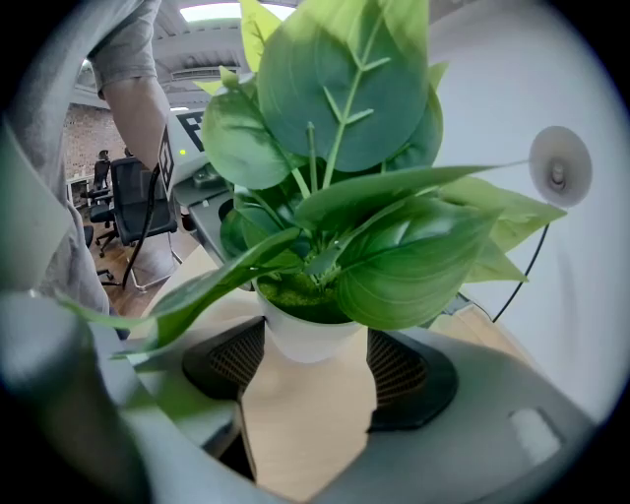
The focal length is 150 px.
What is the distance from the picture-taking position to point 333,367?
161 millimetres

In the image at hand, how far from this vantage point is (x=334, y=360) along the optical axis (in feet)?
0.554

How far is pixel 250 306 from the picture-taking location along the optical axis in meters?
0.211

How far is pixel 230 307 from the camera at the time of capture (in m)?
0.199

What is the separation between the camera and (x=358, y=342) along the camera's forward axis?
7.56 inches

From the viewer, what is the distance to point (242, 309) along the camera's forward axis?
8.00 inches

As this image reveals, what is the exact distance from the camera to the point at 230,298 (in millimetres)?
212

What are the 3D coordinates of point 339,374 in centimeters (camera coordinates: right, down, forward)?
(3.1, 16.3, 15.5)

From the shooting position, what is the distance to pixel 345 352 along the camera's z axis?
0.587ft

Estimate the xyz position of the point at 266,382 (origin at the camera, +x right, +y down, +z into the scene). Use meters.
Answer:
(-0.059, 0.163, 0.138)
